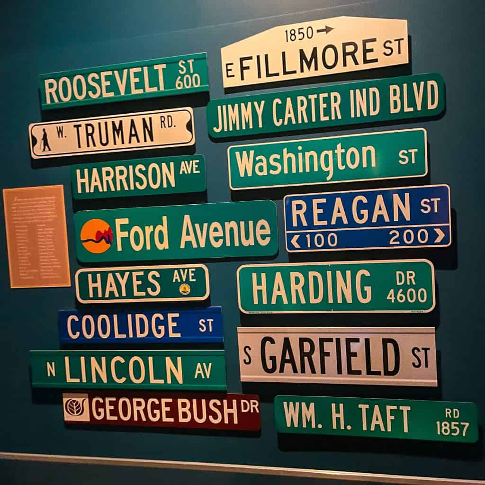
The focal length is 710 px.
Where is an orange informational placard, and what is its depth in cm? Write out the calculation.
Position in the image: (36, 237)
Edges: (32, 187), (41, 287)
Size in the image = √((41 - 32)² + (287 - 187)²) = 100 px
True size ≈ 47.9 cm
Depth = focal length × true size / size in the image = 710 × 47.9 / 100 = 340.1 cm
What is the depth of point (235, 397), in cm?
326.1
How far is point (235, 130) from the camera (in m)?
3.168
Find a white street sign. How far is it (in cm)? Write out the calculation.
Position in the image: (338, 356)
Edges: (239, 353), (435, 357)
Size in the image = √((435 - 239)² + (357 - 353)²) = 196 px
True size ≈ 87.6 cm
Depth = focal length × true size / size in the image = 710 × 87.6 / 196 = 317.3 cm
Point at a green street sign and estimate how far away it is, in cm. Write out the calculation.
Position in the image: (327, 105)
Edges: (207, 119), (444, 92)
Size in the image = √((444 - 207)² + (119 - 92)²) = 239 px
True size ≈ 104.1 cm
Depth = focal length × true size / size in the image = 710 × 104.1 / 239 = 309.3 cm
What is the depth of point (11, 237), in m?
3.394
